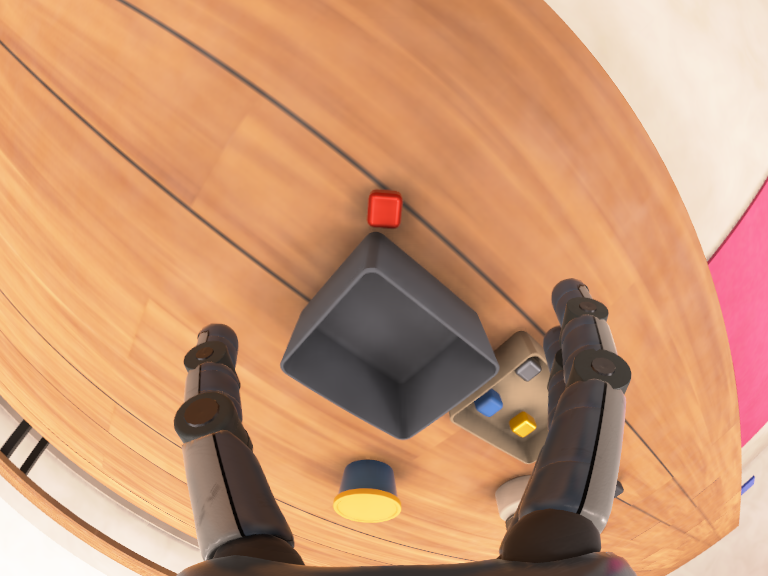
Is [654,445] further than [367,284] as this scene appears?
Yes

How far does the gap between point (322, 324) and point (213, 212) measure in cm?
15.4

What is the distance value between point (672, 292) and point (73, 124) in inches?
28.87

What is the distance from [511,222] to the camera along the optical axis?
11.66 inches

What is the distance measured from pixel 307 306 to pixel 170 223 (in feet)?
0.544

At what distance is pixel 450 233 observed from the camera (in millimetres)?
302

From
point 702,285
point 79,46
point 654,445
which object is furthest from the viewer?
point 654,445

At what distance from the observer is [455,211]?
29.3 cm

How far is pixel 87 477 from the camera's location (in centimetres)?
202.0

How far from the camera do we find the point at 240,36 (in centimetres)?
22.2

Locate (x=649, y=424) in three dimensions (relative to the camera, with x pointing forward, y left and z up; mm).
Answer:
(440, -459, -236)

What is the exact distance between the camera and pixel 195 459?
0.061 m

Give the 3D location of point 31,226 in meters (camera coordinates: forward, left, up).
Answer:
(0.290, 0.483, 0.084)

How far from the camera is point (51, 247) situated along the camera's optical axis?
0.305m

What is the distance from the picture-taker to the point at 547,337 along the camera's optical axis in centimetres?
11.6

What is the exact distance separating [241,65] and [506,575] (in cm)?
33.3

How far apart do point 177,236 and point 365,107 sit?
221 mm

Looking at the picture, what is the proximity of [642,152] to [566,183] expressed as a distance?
0.325 ft

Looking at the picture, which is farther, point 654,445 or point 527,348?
point 654,445

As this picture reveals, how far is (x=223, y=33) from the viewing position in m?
0.219

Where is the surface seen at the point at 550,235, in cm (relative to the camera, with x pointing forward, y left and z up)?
(30.1, -15.9, 5.0)

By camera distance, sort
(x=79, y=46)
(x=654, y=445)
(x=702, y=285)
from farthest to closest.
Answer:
(x=654, y=445) > (x=702, y=285) > (x=79, y=46)

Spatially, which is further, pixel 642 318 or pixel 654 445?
pixel 654 445
